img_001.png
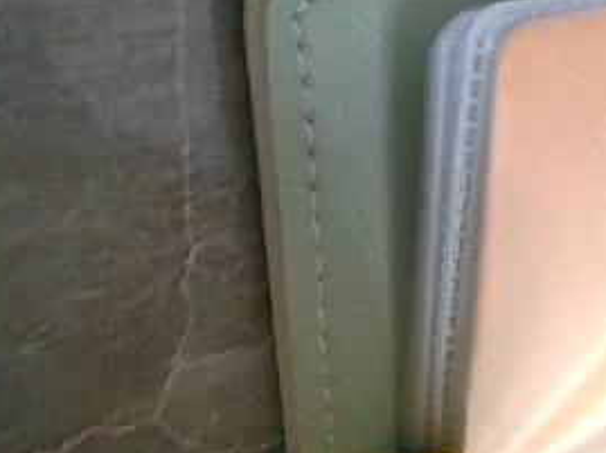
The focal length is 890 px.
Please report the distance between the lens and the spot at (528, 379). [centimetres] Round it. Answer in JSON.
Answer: {"value_cm": 9}
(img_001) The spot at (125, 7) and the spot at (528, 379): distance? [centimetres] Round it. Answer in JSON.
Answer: {"value_cm": 5}
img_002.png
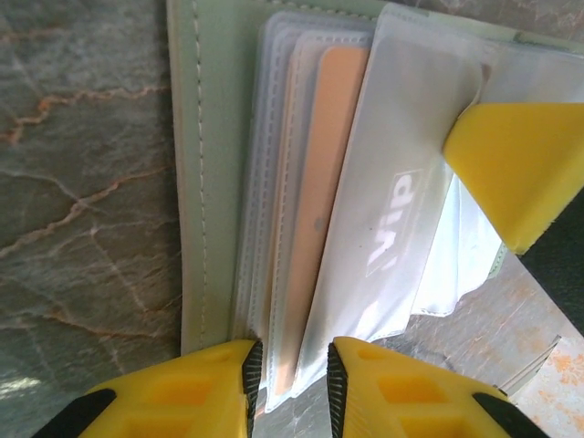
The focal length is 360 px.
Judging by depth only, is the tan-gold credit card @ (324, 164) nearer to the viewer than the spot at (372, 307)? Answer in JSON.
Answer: {"value": true}
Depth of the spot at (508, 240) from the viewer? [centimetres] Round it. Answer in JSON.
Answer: {"value_cm": 8}
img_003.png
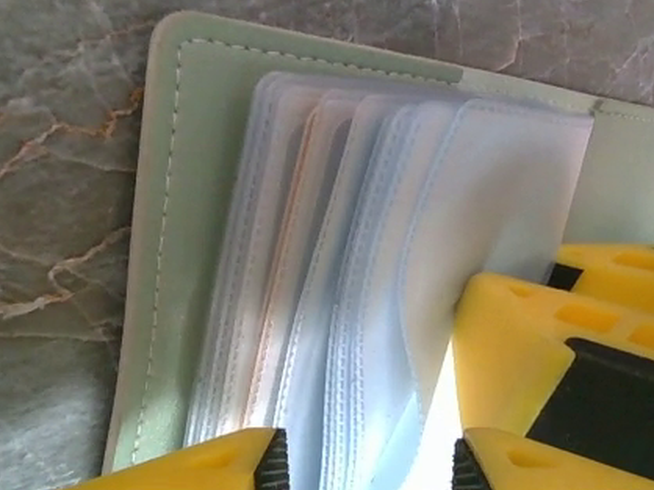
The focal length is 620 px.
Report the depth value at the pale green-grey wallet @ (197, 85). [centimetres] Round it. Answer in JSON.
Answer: {"value_cm": 9}
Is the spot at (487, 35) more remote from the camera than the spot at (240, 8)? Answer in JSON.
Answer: {"value": true}
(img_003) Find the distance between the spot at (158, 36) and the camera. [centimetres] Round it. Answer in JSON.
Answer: {"value_cm": 8}
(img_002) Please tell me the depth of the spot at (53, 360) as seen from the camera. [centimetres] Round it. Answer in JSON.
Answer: {"value_cm": 7}
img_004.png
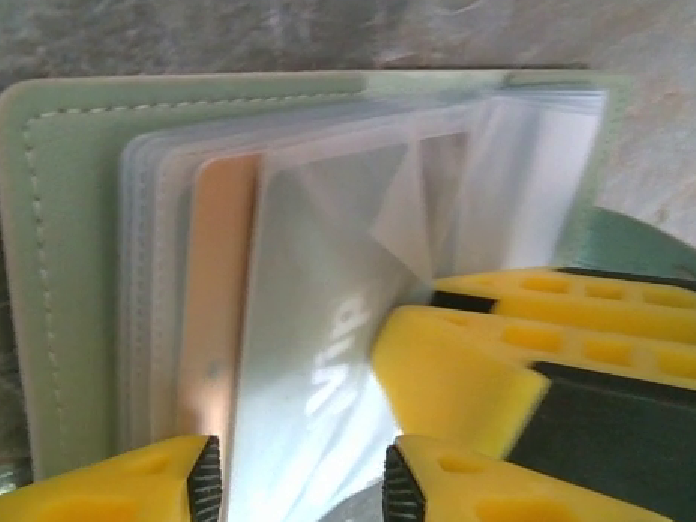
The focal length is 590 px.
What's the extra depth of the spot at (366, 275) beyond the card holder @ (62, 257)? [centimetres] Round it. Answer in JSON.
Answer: {"value_cm": 4}
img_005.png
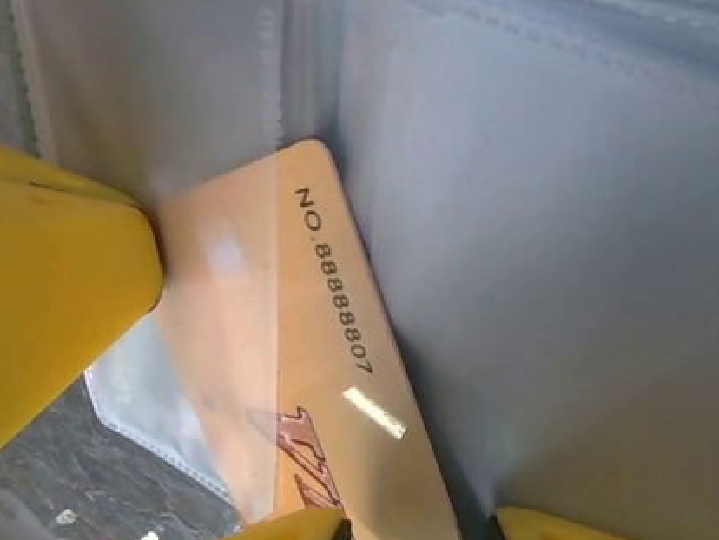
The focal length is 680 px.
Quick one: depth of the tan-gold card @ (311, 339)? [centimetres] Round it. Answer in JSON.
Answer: {"value_cm": 10}
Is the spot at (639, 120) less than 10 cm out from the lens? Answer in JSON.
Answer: {"value": true}
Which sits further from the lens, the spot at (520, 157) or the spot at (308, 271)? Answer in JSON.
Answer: {"value": "spot at (308, 271)"}
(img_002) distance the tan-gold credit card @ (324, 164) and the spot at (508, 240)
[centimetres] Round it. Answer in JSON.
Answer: {"value_cm": 4}
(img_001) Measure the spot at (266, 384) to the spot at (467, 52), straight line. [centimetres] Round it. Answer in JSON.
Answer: {"value_cm": 4}
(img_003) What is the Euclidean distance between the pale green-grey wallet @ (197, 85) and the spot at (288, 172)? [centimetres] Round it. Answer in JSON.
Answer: {"value_cm": 2}
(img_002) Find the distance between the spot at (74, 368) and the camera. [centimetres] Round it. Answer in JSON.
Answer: {"value_cm": 7}
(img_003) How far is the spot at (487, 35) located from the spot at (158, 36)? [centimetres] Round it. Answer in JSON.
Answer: {"value_cm": 6}
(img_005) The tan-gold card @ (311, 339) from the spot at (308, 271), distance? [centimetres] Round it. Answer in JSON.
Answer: {"value_cm": 1}
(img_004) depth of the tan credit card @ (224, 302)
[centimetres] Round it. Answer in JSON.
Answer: {"value_cm": 9}
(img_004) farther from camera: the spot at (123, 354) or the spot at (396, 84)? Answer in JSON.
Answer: {"value": "spot at (396, 84)"}
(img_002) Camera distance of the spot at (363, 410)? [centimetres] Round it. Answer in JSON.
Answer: {"value_cm": 6}
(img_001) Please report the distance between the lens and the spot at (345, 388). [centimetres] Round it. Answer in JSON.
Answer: {"value_cm": 8}
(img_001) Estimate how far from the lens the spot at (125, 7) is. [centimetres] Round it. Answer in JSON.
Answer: {"value_cm": 6}
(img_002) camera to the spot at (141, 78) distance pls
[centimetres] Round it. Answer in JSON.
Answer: {"value_cm": 5}
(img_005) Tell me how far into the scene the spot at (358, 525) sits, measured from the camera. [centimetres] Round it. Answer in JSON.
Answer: {"value_cm": 10}
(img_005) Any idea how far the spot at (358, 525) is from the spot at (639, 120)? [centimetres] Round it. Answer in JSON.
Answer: {"value_cm": 7}
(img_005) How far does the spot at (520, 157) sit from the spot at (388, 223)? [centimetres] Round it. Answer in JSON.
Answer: {"value_cm": 2}
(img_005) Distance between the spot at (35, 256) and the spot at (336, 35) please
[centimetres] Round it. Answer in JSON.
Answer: {"value_cm": 5}
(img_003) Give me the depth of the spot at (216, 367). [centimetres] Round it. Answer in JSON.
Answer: {"value_cm": 11}
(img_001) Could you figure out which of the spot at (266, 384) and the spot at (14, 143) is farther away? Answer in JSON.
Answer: {"value": "spot at (266, 384)"}
